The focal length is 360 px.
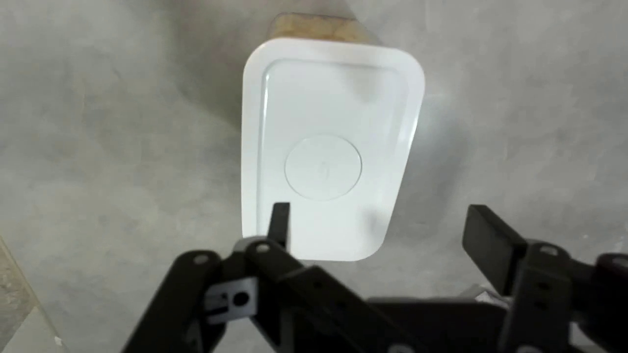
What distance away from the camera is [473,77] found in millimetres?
371

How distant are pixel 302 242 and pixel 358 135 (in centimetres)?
9.2

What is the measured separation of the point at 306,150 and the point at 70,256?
431 mm

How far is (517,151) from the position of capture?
0.423 m

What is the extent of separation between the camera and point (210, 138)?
396mm

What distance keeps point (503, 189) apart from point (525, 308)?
413mm

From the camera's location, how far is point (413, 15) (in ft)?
1.102

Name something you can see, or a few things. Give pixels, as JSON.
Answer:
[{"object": "container", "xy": [319, 30]}]

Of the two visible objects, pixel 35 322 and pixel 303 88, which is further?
pixel 35 322

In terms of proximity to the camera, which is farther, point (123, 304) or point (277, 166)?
point (123, 304)

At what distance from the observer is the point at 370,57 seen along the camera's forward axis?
19.4 cm

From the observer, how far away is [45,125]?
1.241 ft

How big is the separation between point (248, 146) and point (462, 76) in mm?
258

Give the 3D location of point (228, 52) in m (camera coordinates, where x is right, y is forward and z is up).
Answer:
(-0.084, 0.346, 0.121)

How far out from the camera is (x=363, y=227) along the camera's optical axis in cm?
25.9

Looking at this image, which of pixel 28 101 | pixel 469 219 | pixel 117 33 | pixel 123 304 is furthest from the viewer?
pixel 123 304

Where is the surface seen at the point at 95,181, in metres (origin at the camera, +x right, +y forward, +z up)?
(-0.256, 0.419, -0.003)

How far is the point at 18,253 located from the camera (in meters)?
0.475
